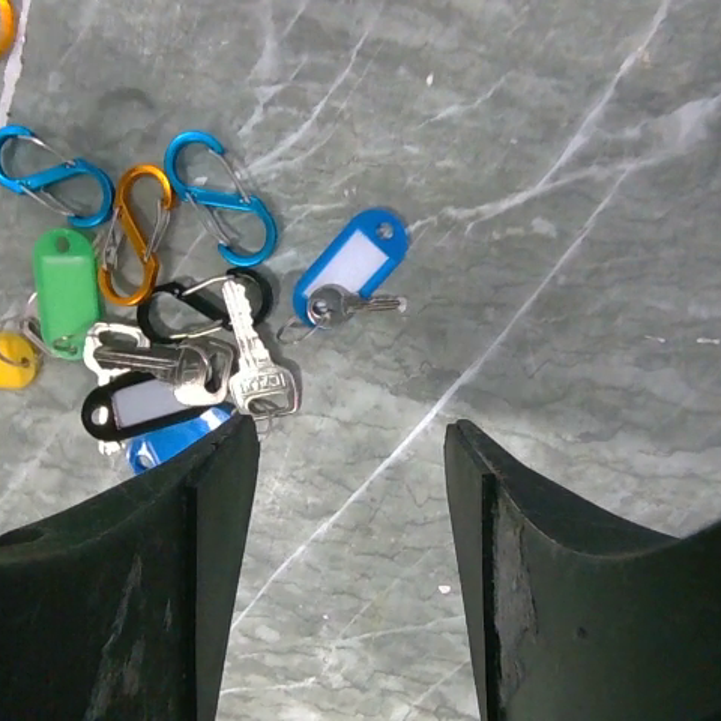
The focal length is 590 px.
Would a gripper nudging the green key at x=66, y=281 straight to the image's vertical midline push it right or left?
a: left b: right
Answer:
b: right
Which side of centre would the orange S-clip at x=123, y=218 appear on in a copy of this photo wrongly mirrored left-to-right twice, left or right?
a: right b: left
Answer:
b: left
Sweeping sideways from the photo's centre, which direction gets you to the green key at x=66, y=281 before you hit the edge, right or left?
a: left b: right
Answer:
a: left
Rotate this image 180 degrees: would the blue tag at x=162, y=443 then appear higher than the orange S-clip?
a: yes b: no
Answer:
a: yes
Should a person facing the camera turn left to look at the blue tag at x=162, y=443?
a: yes b: no
Answer:
b: no
